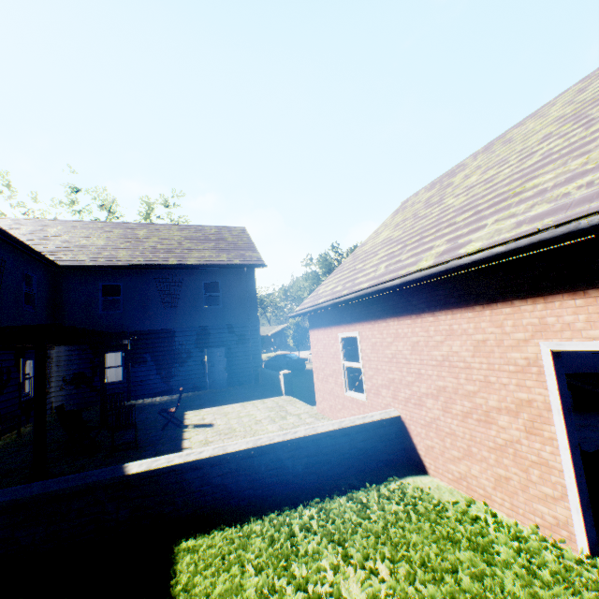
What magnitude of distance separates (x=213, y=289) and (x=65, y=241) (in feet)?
37.9

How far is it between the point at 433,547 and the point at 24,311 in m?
15.3

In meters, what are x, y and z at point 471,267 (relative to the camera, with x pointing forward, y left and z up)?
(3.76, -2.16, 0.41)

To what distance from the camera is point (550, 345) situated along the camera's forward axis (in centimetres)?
329

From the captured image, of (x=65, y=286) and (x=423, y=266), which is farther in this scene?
(x=65, y=286)

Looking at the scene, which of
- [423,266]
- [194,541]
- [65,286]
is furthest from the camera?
[65,286]

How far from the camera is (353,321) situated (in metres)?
7.25

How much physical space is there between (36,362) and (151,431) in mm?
4005

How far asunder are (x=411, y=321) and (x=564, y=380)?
89.7 inches

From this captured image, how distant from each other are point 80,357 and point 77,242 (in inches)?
268

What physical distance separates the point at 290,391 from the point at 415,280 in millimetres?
9336

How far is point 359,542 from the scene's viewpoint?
11.5 ft

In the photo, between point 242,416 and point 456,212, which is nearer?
point 456,212

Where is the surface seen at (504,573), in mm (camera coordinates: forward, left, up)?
(2881, -1976, -2633)

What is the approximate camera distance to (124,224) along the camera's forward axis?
2058 centimetres

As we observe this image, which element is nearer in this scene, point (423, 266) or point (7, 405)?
point (423, 266)

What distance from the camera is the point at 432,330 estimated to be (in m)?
4.89

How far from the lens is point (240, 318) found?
57.4ft

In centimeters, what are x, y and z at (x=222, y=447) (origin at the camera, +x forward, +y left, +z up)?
(469, 121, -232)

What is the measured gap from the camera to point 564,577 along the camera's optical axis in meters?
2.78

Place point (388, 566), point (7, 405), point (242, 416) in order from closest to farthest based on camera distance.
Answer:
point (388, 566), point (242, 416), point (7, 405)

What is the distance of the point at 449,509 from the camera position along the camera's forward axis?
4.02m

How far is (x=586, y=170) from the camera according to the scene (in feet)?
11.1
